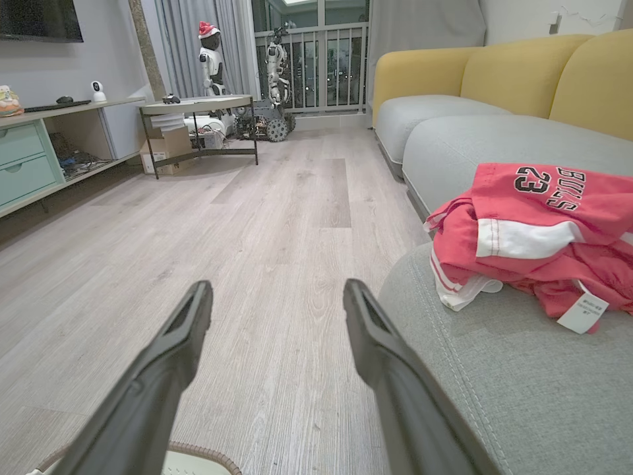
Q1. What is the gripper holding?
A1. The gripper is open and holding nothing.

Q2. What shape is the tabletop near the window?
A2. Rectangular

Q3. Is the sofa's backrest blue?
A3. No, it's yellow.

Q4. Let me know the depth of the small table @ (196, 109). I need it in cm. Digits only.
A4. 213

